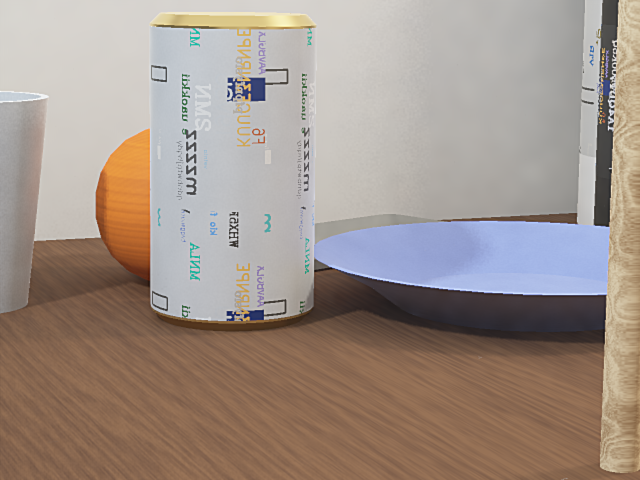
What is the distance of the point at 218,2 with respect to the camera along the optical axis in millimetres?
863

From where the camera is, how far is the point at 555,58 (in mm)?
946

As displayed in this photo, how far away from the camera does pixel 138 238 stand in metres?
0.70

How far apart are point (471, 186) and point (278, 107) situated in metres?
0.33

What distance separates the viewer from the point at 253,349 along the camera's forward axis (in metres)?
0.61

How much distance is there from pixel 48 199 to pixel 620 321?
45.1 centimetres

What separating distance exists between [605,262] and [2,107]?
11.05 inches

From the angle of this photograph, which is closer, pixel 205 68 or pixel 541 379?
pixel 541 379

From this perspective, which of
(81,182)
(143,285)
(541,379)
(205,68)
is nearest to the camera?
(541,379)

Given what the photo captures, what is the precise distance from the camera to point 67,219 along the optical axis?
0.85 meters

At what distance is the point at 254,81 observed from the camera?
619 millimetres

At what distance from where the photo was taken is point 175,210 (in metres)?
0.63

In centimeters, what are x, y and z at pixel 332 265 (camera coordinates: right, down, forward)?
(0.5, 1.0, 65.9)

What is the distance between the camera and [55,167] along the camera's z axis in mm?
842

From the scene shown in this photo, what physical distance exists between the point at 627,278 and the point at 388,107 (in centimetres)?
46.8

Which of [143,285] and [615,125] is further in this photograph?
[143,285]

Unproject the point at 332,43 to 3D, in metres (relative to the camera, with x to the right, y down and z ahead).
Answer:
(0.007, -0.107, 0.891)
